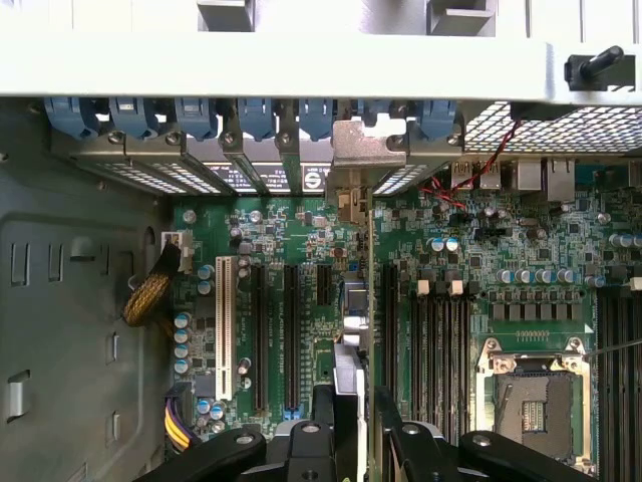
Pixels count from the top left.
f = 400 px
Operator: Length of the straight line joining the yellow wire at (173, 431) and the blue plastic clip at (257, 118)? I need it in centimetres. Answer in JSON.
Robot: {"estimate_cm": 17.5}
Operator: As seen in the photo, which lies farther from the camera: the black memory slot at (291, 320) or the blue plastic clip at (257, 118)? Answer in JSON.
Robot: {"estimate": "black memory slot"}
